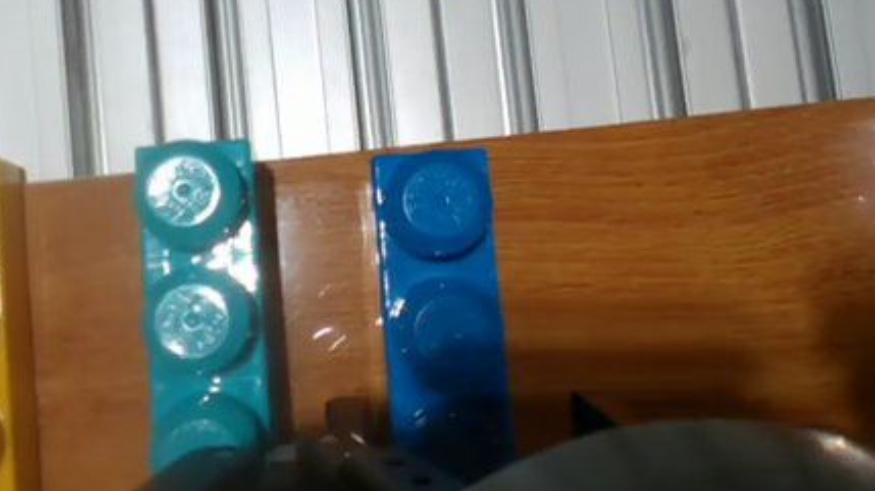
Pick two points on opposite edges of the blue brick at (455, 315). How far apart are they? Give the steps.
True size ≈ 3.1 cm
Opposite edges: (385, 322), (499, 312)
Size in pixels = sqrt((499 - 385)^2 + (322 - 312)^2) = 114 px
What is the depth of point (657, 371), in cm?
27.3
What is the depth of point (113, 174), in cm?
28.7
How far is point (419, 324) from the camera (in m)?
0.226
